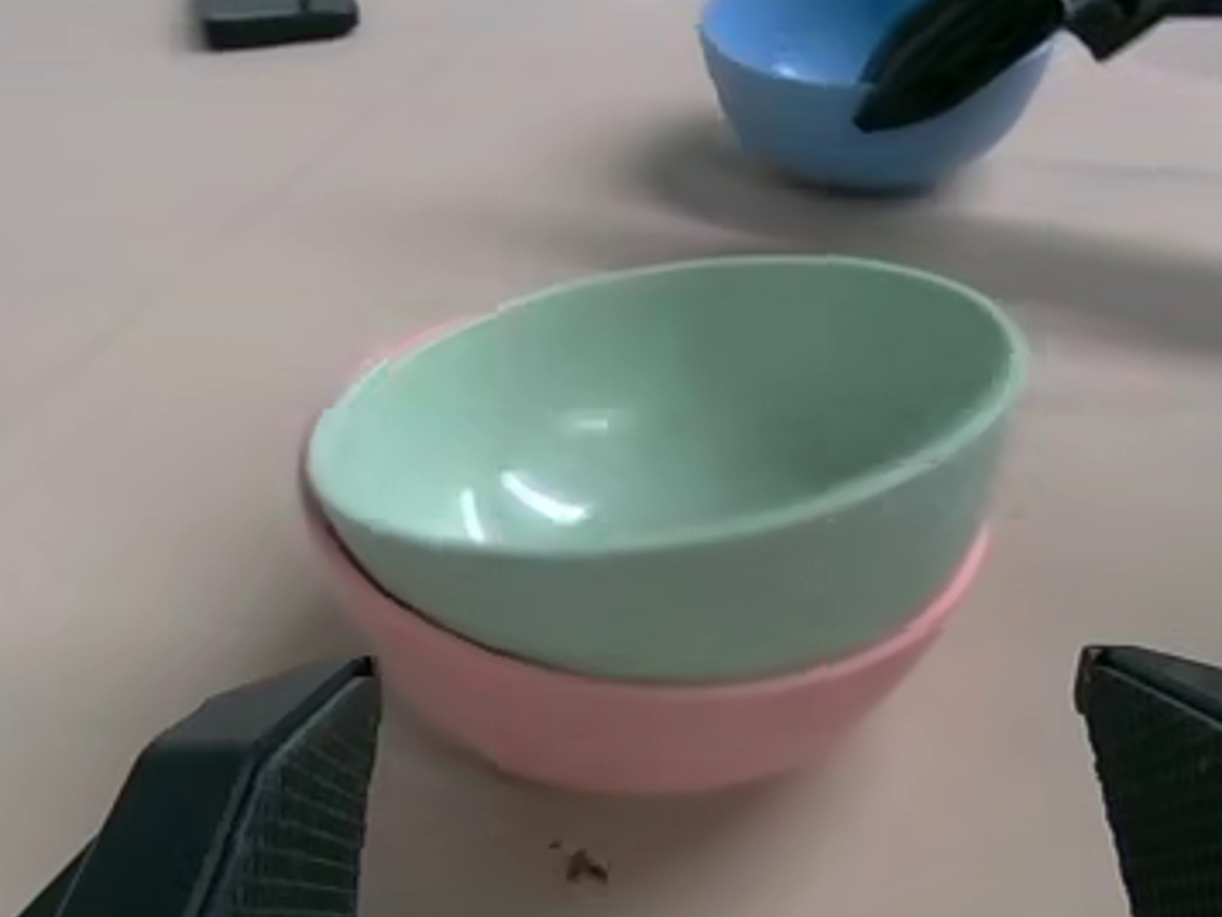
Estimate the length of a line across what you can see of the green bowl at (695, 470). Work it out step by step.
True span ~ 12.2 cm
Endpoints: (310, 470), (990, 470)
Span in the image = 990 - 310 = 680 px
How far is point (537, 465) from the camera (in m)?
0.306
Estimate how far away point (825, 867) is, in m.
0.253
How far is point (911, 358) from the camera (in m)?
0.285
